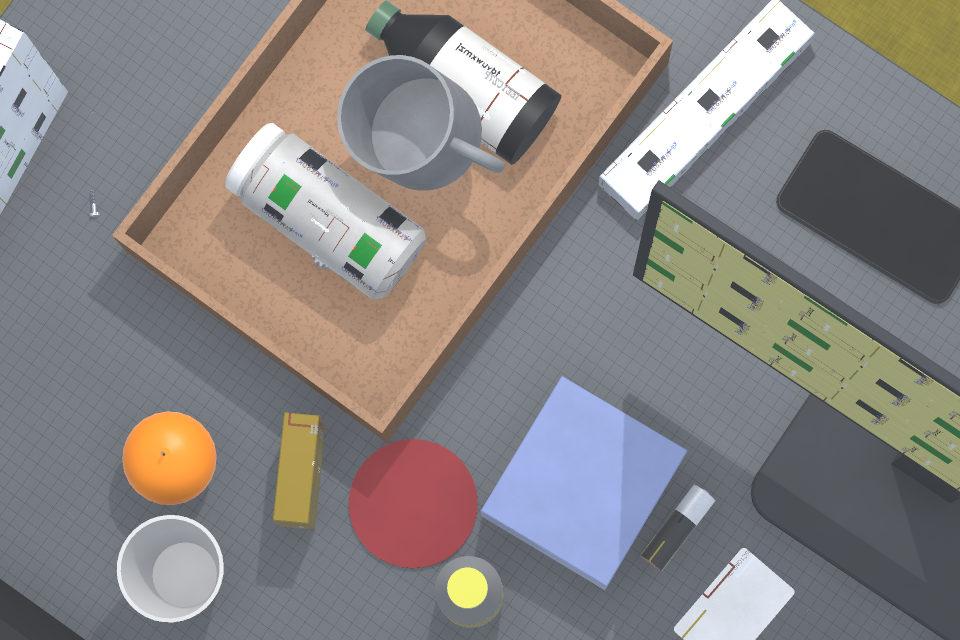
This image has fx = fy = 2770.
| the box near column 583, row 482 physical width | 0.4 feet |
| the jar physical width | 0.2 feet |
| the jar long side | 0.5 feet |
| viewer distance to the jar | 7.0 feet |
